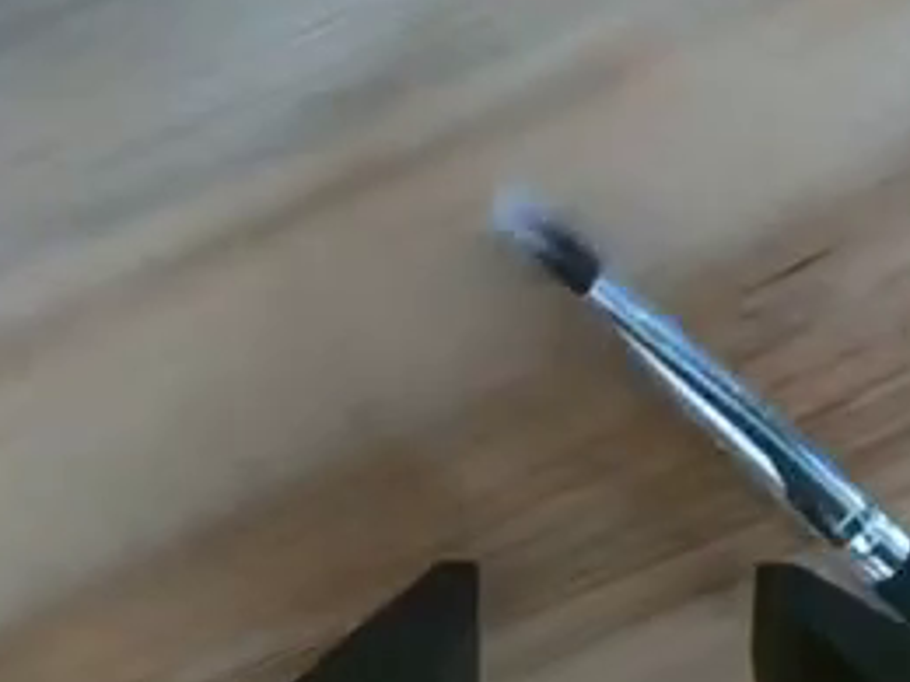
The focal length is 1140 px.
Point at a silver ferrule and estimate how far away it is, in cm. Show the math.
Position in the image: (775, 452)
Edges: (593, 289), (899, 567)
Span in pixels = sqrt((899 - 593)^2 + (567 - 289)^2) = 413 px
Real span: about 4.3 cm
Depth = focal length * real span / span in pixels = 1140 * 4.3 / 413 = 11.9 cm
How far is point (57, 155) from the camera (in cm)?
10.4
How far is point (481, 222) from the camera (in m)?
0.11
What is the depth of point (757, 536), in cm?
11.8
